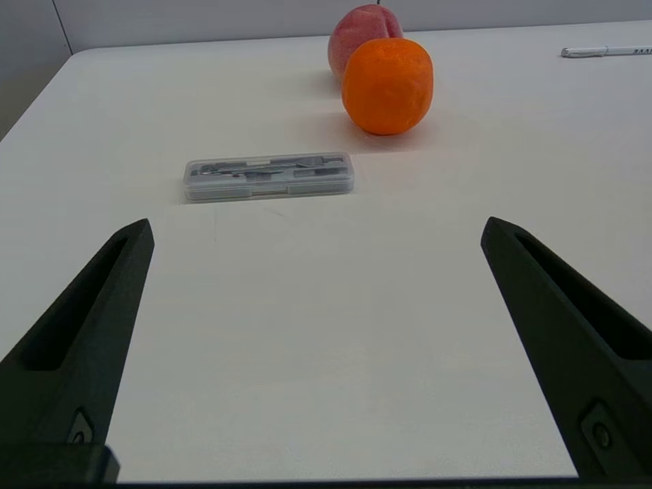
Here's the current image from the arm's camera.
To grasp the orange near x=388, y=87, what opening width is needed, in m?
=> I'd estimate 0.073 m.
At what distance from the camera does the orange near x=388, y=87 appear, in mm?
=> 343 mm or so.
